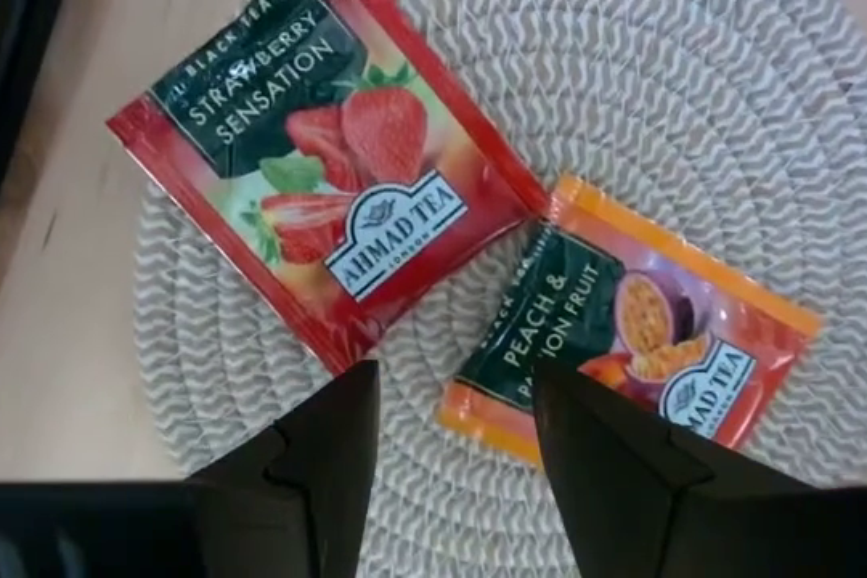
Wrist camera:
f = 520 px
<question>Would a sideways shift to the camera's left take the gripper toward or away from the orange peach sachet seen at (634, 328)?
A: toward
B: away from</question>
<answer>B</answer>
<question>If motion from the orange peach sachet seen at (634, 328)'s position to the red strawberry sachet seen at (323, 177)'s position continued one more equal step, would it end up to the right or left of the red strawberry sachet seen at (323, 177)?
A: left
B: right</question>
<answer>A</answer>
